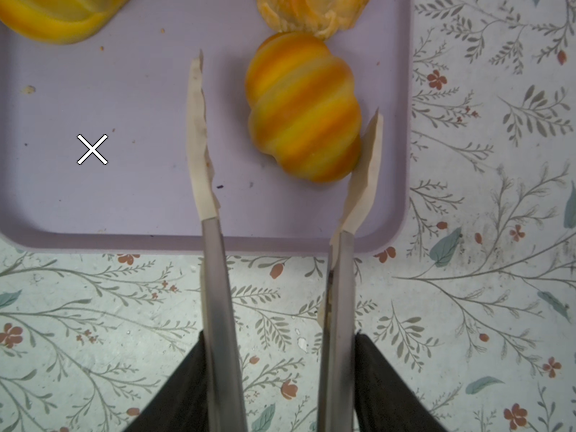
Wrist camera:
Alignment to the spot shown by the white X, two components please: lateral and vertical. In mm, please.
126 mm left; 49 mm up.
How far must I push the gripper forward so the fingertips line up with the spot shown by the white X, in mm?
Approximately 100 mm.
